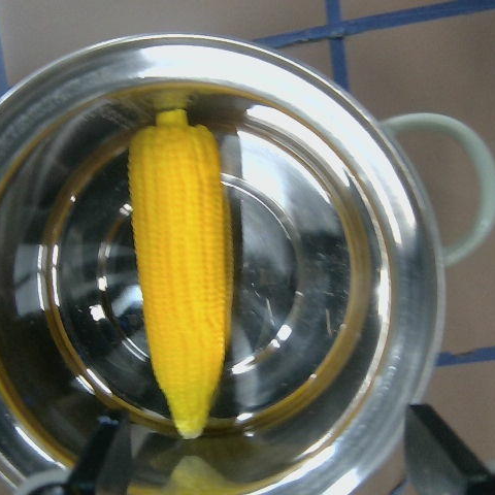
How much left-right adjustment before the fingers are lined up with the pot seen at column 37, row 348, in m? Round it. Just about 0.12 meters to the left.
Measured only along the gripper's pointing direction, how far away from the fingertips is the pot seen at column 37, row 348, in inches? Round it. 4 inches forward.
